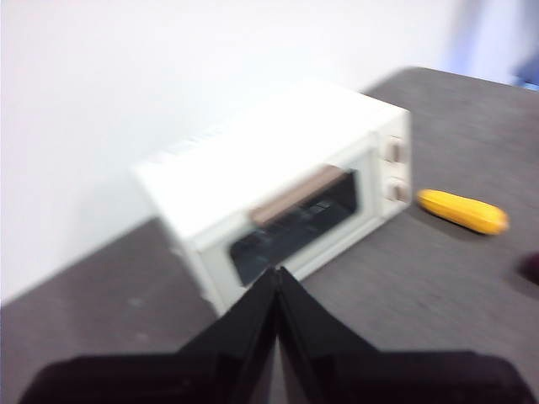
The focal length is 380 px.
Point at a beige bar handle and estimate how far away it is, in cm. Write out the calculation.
Position in the image: (270, 210)
Edge pixels: (253, 221), (339, 168)
Span in the image = sqrt((339 - 253)**2 + (221 - 168)**2) = 101 px
True span ~ 13.1 cm
Depth = focal length * true span / span in the image = 380 * 13.1 / 101 = 49.3 cm
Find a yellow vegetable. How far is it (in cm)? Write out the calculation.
Position in the image: (480, 216)
Edge pixels: (458, 223), (467, 198)
Span in the image = sqrt((467 - 458)**2 + (223 - 198)**2) = 27 px
True span ~ 4.1 cm
Depth = focal length * true span / span in the image = 380 * 4.1 / 27 = 57.7 cm
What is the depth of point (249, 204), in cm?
45.8
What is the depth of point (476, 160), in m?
0.735
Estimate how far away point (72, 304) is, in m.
0.680
